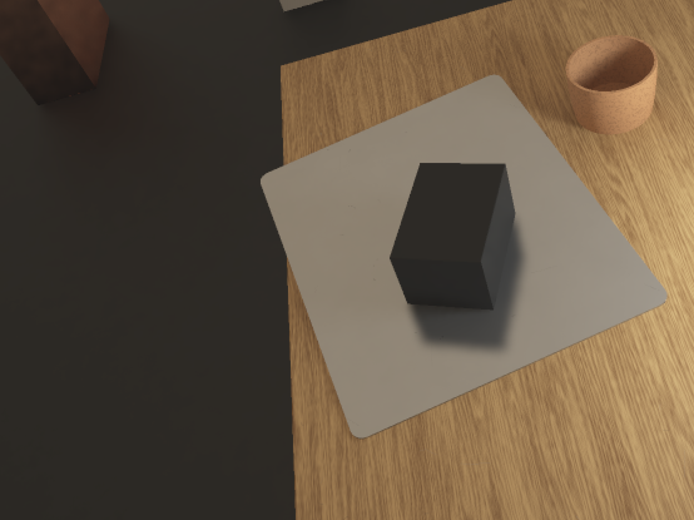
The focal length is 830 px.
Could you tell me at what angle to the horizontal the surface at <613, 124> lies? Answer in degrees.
83 degrees
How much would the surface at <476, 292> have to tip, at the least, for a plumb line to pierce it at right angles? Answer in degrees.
90 degrees
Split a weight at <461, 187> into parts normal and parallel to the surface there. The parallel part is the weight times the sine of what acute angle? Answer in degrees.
0 degrees
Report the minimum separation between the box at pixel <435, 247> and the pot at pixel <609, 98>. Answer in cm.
16.6 cm
